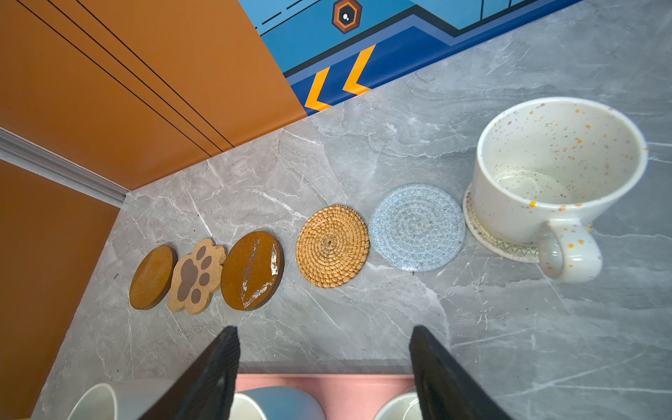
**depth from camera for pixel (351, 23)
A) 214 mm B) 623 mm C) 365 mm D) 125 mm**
C

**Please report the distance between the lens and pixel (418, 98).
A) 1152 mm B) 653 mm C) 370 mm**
C

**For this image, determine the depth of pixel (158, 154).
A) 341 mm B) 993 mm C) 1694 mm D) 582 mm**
D

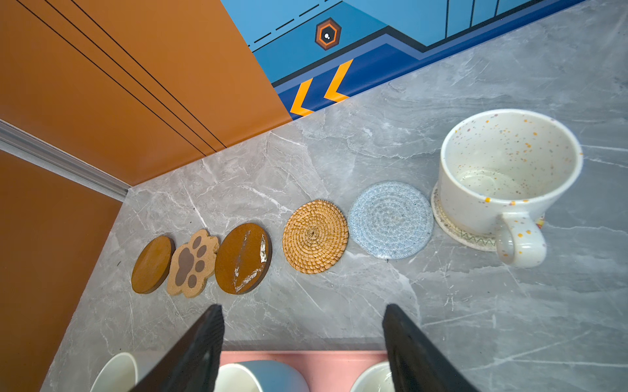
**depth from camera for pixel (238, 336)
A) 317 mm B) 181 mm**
A

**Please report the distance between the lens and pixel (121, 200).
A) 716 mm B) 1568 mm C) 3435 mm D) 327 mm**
A

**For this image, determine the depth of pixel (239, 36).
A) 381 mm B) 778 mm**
A

